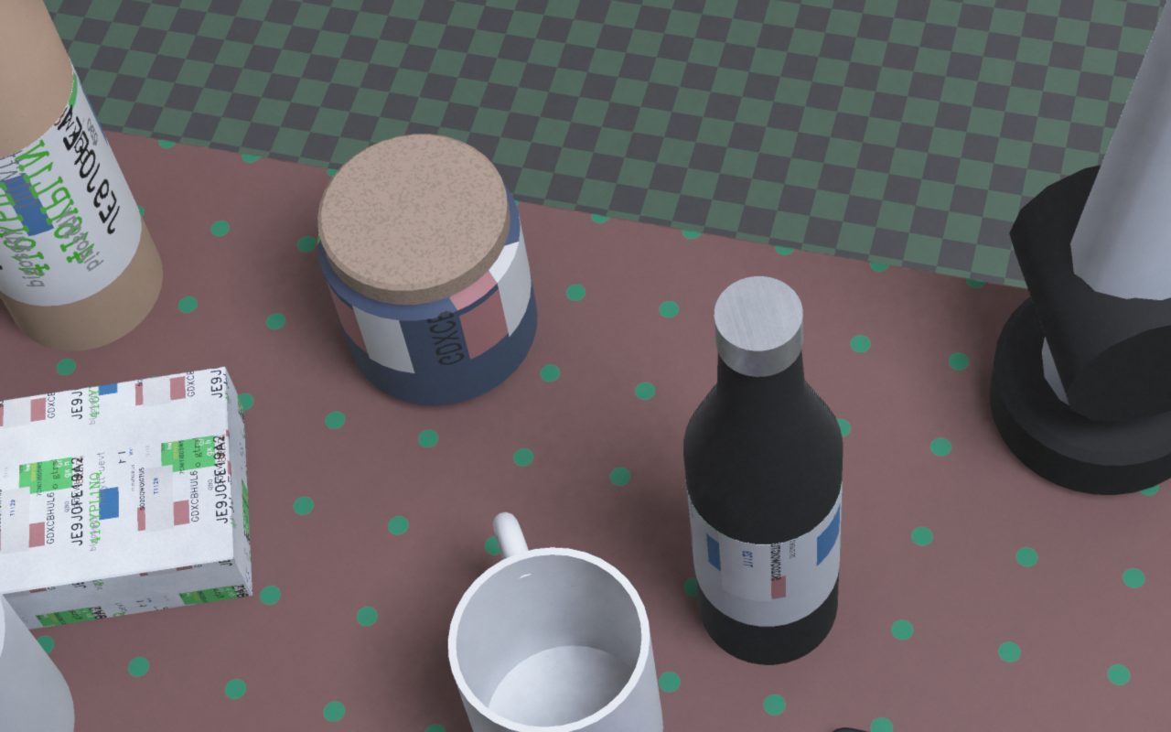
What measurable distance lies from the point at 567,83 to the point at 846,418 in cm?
94.5

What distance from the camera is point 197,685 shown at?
0.927 metres

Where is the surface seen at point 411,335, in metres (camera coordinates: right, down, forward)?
(-0.076, -0.013, 0.930)

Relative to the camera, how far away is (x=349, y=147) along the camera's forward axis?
1848 mm

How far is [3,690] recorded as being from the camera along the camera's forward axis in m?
0.844

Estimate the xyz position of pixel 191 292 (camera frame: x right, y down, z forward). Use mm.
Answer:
(-190, -35, 1034)

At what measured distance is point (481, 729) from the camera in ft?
2.729

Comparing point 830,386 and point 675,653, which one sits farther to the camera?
point 830,386

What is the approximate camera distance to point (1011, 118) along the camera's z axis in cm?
180.3

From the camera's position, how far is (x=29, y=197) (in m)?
0.919

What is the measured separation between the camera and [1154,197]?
2.590ft

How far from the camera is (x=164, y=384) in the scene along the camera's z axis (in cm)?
96.2

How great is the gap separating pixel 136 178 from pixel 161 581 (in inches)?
9.52

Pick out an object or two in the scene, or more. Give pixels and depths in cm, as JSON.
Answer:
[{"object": "mug", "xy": [553, 644], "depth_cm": 91.4}, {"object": "bottle", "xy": [764, 484], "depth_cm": 78.1}]

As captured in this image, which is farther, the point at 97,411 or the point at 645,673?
the point at 97,411

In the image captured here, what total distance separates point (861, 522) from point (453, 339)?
0.643 ft

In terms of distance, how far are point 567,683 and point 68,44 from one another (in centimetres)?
120.4

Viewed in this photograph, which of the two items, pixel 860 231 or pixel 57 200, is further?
pixel 860 231
